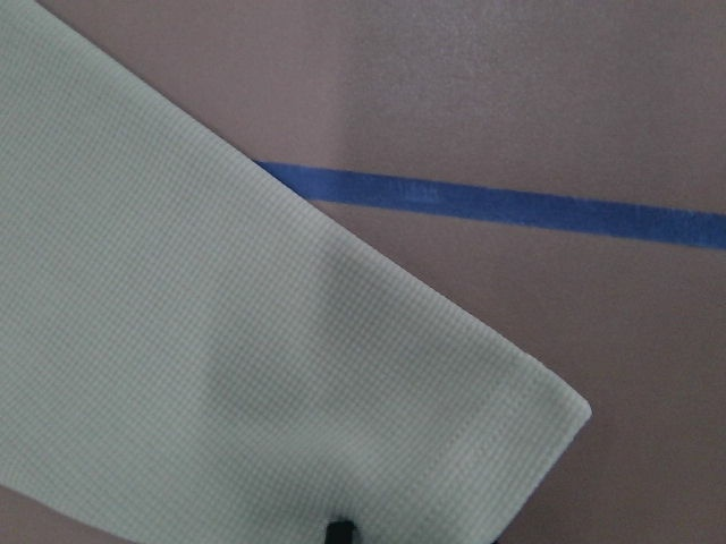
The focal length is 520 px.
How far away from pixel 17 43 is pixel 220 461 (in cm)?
15.2

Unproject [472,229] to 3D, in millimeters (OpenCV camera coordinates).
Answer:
(33, -12, 159)

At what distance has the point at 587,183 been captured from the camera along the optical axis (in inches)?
6.15

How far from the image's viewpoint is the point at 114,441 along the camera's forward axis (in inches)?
6.40

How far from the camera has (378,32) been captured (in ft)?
0.536

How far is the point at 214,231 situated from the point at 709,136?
0.151m

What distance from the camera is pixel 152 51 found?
17.0 centimetres

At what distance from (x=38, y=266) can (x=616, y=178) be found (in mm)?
182

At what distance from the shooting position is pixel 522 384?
153 mm

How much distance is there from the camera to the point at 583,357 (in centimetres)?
15.5

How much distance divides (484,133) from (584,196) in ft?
0.116

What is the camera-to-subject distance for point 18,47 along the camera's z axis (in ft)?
0.569

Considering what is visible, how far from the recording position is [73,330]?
167mm

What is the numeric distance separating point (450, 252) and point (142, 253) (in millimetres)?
97

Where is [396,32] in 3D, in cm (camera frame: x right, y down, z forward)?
(1.0, -7.4, 16.3)

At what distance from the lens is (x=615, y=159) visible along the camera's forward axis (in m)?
0.156

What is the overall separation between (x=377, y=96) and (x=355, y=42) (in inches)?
0.74

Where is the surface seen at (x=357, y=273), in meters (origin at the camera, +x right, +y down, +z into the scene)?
(-0.002, 0.001, 0.159)
